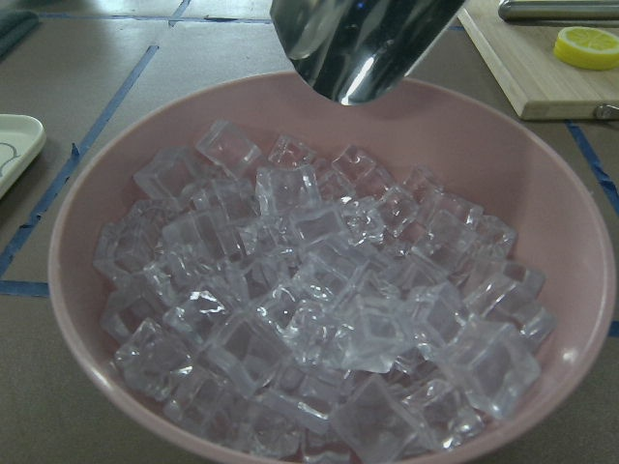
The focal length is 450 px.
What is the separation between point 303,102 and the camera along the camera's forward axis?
24.8 centimetres

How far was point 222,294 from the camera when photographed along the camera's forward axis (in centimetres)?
18.3

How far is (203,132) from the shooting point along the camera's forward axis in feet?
0.764

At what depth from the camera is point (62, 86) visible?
42.4 cm

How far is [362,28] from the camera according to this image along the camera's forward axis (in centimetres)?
20.4

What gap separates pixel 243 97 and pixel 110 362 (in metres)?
0.150

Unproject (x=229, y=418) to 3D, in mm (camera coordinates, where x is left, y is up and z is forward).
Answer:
(28, -65, 159)

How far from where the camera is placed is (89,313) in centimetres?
15.7

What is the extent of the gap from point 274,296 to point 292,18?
141mm

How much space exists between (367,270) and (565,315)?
0.256 feet

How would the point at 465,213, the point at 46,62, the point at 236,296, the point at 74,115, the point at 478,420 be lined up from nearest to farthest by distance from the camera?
the point at 478,420 < the point at 236,296 < the point at 465,213 < the point at 74,115 < the point at 46,62

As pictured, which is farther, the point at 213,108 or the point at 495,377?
the point at 213,108

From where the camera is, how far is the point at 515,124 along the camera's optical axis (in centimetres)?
20.8

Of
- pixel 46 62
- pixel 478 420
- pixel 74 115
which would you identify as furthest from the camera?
pixel 46 62

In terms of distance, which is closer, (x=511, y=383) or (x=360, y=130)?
(x=511, y=383)

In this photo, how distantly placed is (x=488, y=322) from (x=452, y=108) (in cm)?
11.7

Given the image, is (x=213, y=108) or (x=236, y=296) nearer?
(x=236, y=296)

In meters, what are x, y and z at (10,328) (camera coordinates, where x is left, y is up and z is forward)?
(0.162, -0.051, 0.243)

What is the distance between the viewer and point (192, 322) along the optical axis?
17.3 centimetres

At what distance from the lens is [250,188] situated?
0.749 ft

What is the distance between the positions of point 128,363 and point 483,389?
12.1 cm

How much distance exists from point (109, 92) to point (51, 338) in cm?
26.4

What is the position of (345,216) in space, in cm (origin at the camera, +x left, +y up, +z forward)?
(-1.8, 0.9, 22.5)
